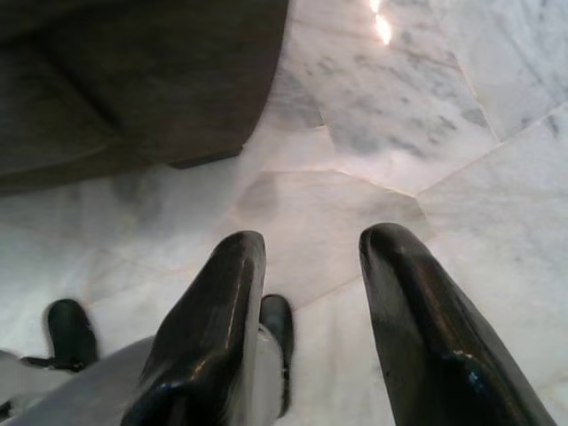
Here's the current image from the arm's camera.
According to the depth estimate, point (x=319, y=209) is 657 millimeters from the camera.
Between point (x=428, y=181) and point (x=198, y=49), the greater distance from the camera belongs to point (x=428, y=181).
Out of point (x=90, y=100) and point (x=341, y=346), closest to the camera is point (x=90, y=100).
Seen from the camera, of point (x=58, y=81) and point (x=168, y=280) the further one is point (x=168, y=280).
